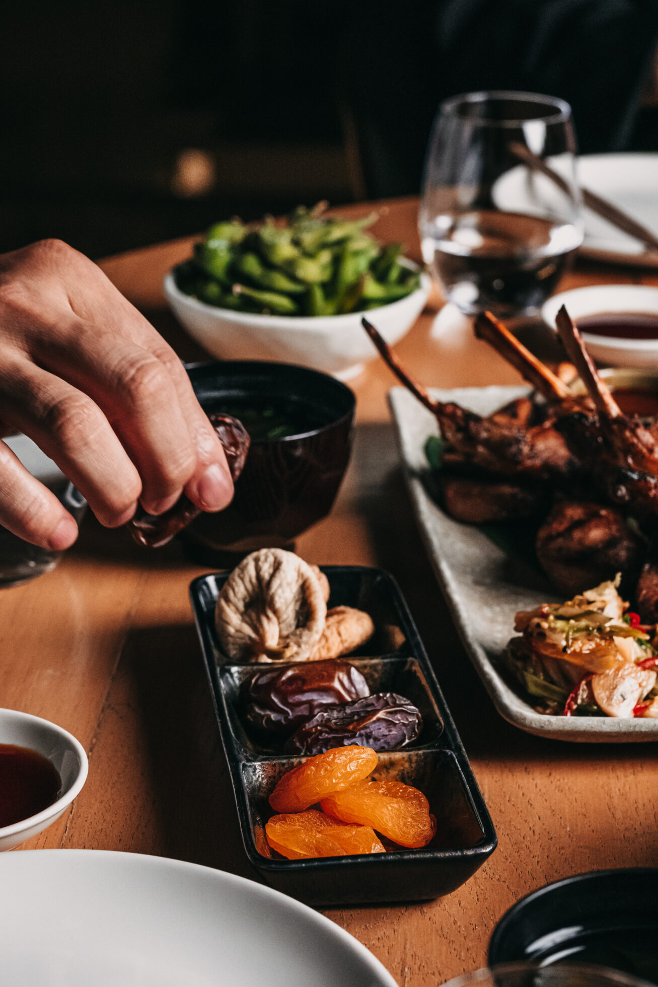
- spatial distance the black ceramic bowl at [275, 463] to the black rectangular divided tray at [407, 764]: 15.3 centimeters.
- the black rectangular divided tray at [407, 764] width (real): 8.1 centimeters.
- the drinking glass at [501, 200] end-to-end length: 13.0 centimeters.
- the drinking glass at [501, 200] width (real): 9.3 centimeters.
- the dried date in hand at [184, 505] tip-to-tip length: 5.9 centimeters.
